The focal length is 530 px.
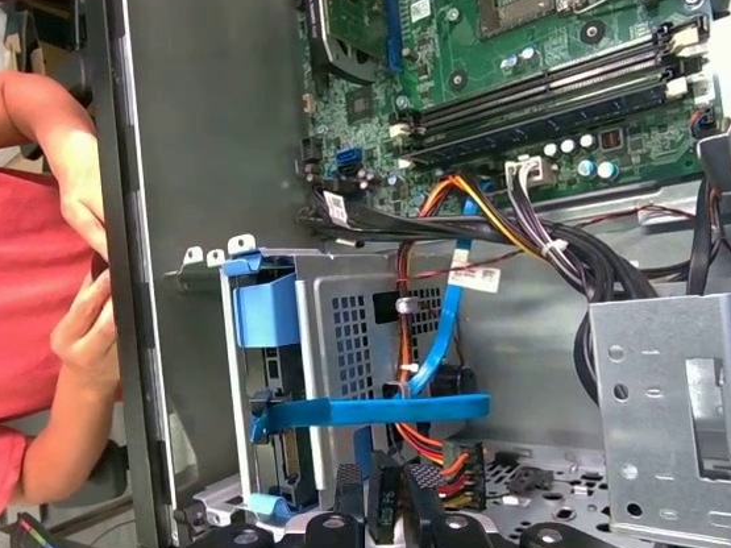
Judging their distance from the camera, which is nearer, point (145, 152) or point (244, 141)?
point (145, 152)

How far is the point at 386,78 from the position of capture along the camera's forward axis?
0.34 m

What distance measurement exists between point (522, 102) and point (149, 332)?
22.8 cm

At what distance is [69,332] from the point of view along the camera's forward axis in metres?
0.49

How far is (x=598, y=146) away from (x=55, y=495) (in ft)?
2.46

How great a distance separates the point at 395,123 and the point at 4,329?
1.877ft

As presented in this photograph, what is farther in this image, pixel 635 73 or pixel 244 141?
pixel 244 141

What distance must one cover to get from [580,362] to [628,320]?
0.180 ft

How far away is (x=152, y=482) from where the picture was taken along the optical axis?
24.3 cm

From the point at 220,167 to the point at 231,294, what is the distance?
102 mm

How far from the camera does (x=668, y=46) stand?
24.0cm

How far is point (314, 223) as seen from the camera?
31.0 cm

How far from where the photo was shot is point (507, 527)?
23.3cm

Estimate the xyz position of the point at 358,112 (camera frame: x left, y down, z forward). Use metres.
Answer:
(0.005, -0.109, 0.357)

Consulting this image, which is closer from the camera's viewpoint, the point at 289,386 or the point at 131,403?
the point at 289,386

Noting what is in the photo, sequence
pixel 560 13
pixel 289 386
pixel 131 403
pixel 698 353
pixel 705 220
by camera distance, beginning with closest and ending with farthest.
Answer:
pixel 698 353
pixel 705 220
pixel 289 386
pixel 131 403
pixel 560 13

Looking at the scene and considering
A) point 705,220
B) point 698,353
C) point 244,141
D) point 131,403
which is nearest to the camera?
point 698,353

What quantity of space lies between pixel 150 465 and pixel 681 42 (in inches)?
12.15

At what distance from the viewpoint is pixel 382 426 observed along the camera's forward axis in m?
0.26

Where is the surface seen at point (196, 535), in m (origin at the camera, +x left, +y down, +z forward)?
(0.078, 0.121, 0.236)

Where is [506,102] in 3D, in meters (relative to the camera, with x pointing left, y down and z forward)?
(-0.077, -0.095, 0.292)

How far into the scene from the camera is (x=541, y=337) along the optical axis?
1.011ft

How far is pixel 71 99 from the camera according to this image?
65.0 cm
